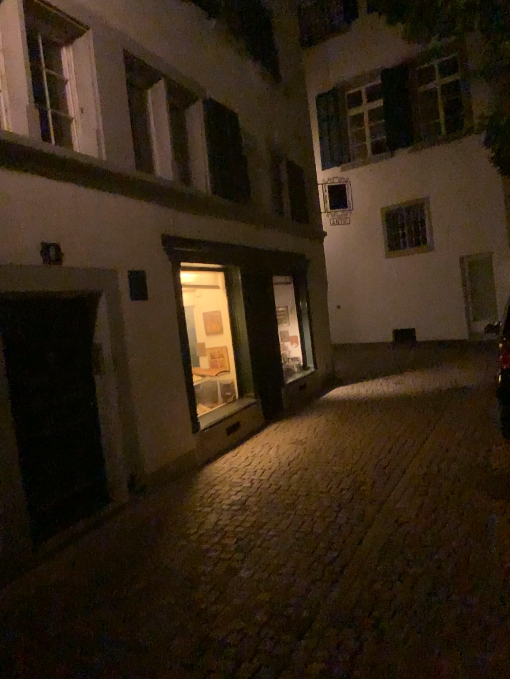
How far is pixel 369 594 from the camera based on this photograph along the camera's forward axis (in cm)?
311

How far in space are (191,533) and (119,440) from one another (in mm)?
1206

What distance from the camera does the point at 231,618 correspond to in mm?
3012

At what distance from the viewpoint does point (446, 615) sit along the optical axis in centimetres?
280

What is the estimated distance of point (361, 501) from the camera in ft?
14.8

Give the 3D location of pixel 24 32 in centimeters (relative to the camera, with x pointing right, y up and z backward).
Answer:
(-180, 235, -441)

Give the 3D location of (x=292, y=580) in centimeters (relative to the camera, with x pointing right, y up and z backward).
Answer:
(23, -148, -336)

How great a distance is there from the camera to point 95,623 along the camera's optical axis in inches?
120

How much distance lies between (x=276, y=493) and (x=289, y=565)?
1.27 m

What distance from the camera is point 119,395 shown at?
4.99 metres

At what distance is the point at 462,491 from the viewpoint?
175 inches

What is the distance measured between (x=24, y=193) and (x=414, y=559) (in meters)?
3.60

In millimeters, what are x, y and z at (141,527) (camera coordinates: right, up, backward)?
(-873, -1514, -4359)

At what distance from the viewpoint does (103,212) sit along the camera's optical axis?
193 inches

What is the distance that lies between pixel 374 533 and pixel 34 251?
3.14 meters

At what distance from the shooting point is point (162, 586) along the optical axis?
11.2 ft
